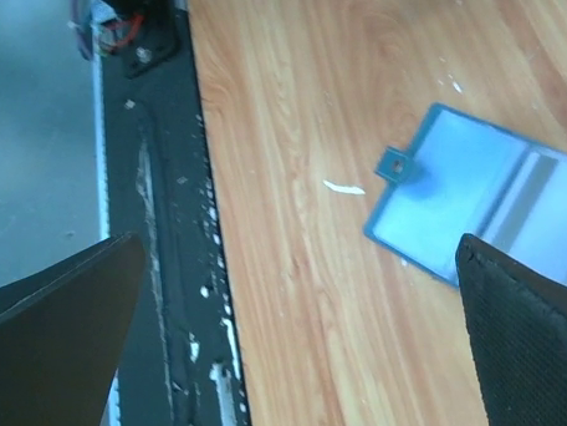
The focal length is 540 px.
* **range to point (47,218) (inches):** 22.0
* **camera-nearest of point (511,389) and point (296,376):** point (511,389)
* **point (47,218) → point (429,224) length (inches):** 15.8
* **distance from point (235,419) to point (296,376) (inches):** 2.2
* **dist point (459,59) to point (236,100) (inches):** 7.7
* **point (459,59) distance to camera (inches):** 14.4
